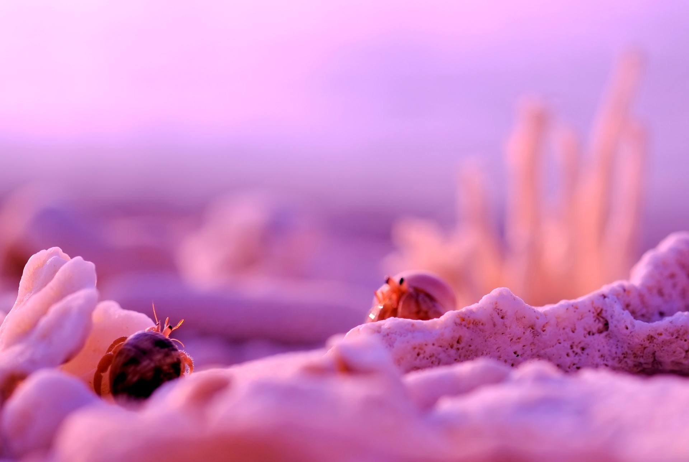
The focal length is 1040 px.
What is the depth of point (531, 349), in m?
0.188
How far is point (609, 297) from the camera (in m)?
0.191
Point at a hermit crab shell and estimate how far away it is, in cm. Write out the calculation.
Position in the image: (412, 297)
Edge pixels: (373, 303), (453, 292)
Size in the image = √((453 - 373)² + (303 - 292)²) = 81 px
Real size ≈ 1.7 cm
Distance = focal length × real size / size in the image = 1040 × 1.7 / 81 = 21.8 cm
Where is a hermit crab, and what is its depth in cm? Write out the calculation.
Position in the image: (143, 362)
Edge pixels: (94, 387), (181, 342)
Size in the image = √((181 - 94)² + (387 - 342)²) = 98 px
Real size ≈ 1.7 cm
Distance = focal length × real size / size in the image = 1040 × 1.7 / 98 = 18.0 cm
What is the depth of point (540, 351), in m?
0.188
